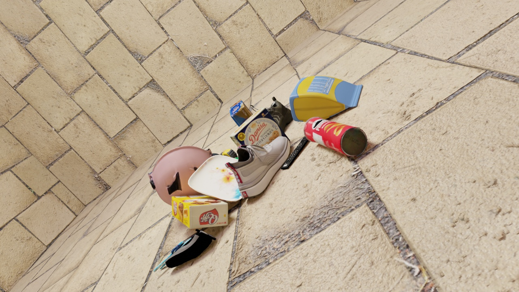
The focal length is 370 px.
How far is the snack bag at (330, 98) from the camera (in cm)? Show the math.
Edge pixels: (289, 100), (361, 91)
Real size across the view: about 23.2 cm
Size in pixels = sqrt((361 - 289)^2 + (100 - 91)^2) = 73 px
Distance from the camera = focal length * real size / size in pixels = 370 * 23.2 / 73 = 117.6 cm
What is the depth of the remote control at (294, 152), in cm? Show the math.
Edge pixels: (306, 138), (282, 169)
Real size across the view: about 11.6 cm
Size in pixels = sqrt((306 - 282)^2 + (169 - 138)^2) = 39 px
Distance from the camera = focal length * real size / size in pixels = 370 * 11.6 / 39 = 110.1 cm
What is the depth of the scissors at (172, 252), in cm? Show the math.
Edge pixels: (187, 238), (154, 271)
Real size across the view: about 12.7 cm
Size in pixels = sqrt((187 - 154)^2 + (271 - 238)^2) = 47 px
Distance from the camera = focal length * real size / size in pixels = 370 * 12.7 / 47 = 100.0 cm
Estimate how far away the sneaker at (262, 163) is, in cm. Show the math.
Edge pixels: (234, 177), (290, 147)
Real size across the view: about 18.6 cm
Size in pixels = sqrt((290 - 234)^2 + (177 - 147)^2) = 64 px
Distance from the camera = focal length * real size / size in pixels = 370 * 18.6 / 64 = 107.5 cm
